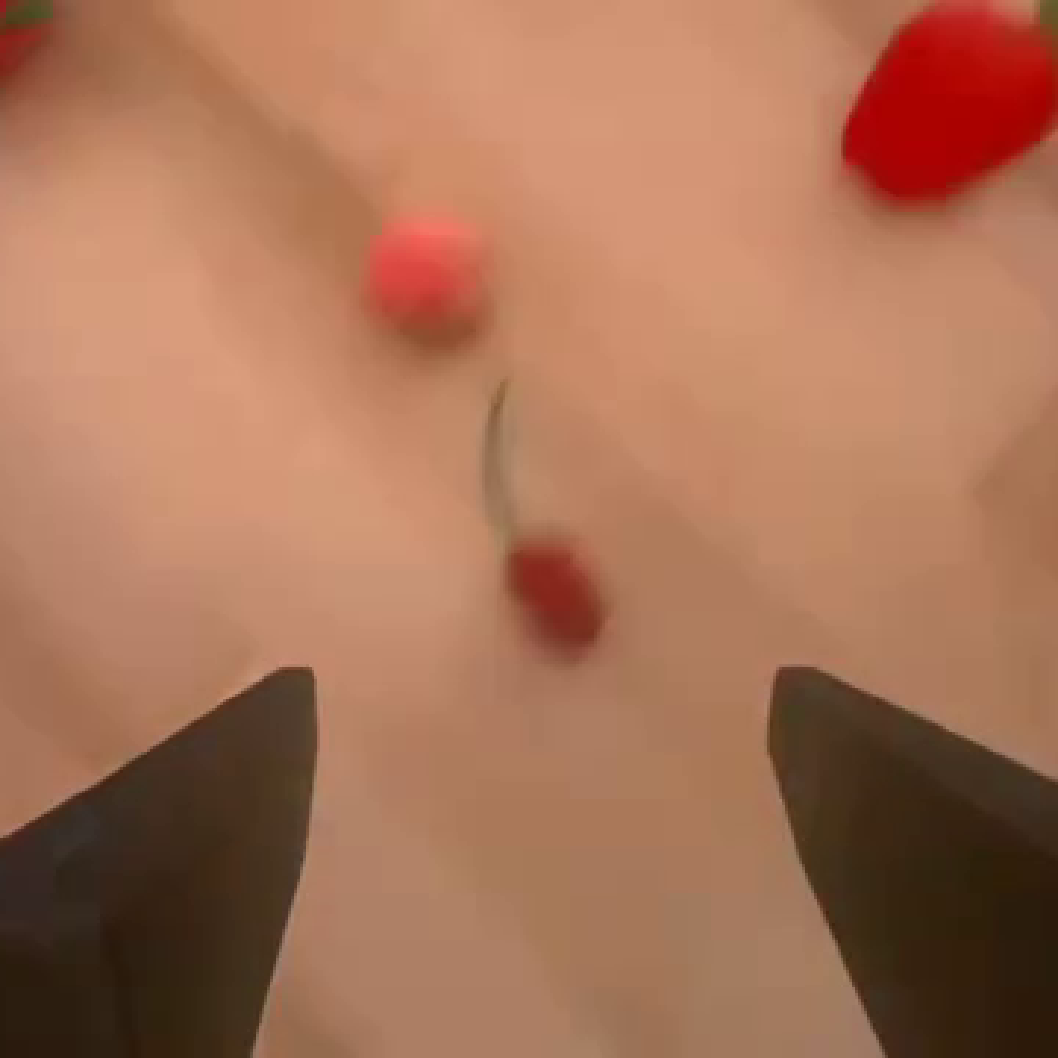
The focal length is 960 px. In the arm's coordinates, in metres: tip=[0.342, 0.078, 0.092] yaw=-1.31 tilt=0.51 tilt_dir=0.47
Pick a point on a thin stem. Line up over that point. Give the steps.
Thin stem: at (498, 465)
Spot straight below the gripper: (572, 679)
Gap right in the image ~ -0.016 m
Gap up in the image ~ 0.048 m
Image right, in the arm's axes = (cos(yaw), sin(yaw)) = (cos(-1.31), sin(-1.31)) = (0.258, -0.966)
Image up, in the arm's axes = (-sin(yaw), cos(yaw)) = (0.966, 0.258)
Move = gap right * image right + gap up * image up = -0.016 * (0.258, -0.966) + 0.048 * (0.966, 0.258) = (0.042, 0.028) m
Goal = tip + move = (0.342, 0.078) + (0.042, 0.028) = (0.384, 0.106) m
Length of the move = sqrt(0.042**2 + 0.028**2) = 0.050 m
Already lined up (within 0.02 m)? 0.050 >= 0.02, so no
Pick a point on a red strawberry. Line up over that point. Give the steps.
Red strawberry: at (959, 95)
Spot straight below the gripper: (572, 679)
Gap right in the image ~ 0.081 m
Gap up in the image ~ 0.119 m
Image right, in the arm's axes = (cos(yaw), sin(yaw)) = (cos(-1.31), sin(-1.31)) = (0.258, -0.966)
Image up, in the arm's axes = (-sin(yaw), cos(yaw)) = (0.966, 0.258)
Move = gap right * image right + gap up * image up = 0.081 * (0.258, -0.966) + 0.119 * (0.966, 0.258) = (0.136, -0.048) m
Goal = tip + move = (0.342, 0.078) + (0.136, -0.048) = (0.478, 0.030) m
Length of the move = sqrt(0.136**2 + (-0.048)**2) = 0.144 m
Already lined up (within 0.02 m)? 0.144 >= 0.02, so no
